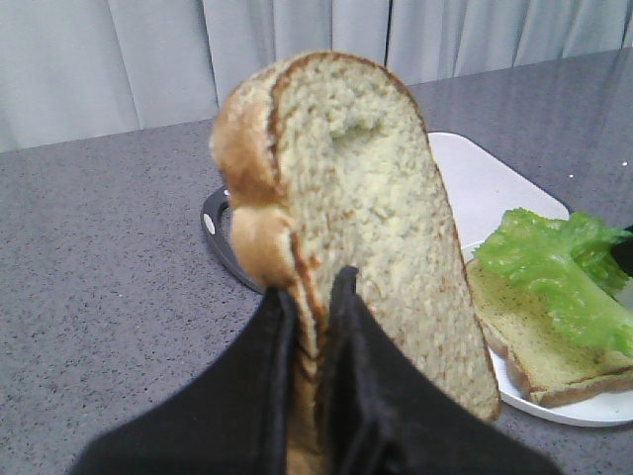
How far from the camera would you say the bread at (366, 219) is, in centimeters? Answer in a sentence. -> From the viewpoint of this photo, the bread at (366, 219) is 14.3 centimeters away.
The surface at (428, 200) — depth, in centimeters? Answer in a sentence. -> From where the picture was taken, the surface at (428, 200) is about 17.3 centimeters away.
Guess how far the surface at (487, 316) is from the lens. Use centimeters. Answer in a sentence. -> The estimated depth of the surface at (487, 316) from the camera is 36.0 centimeters.
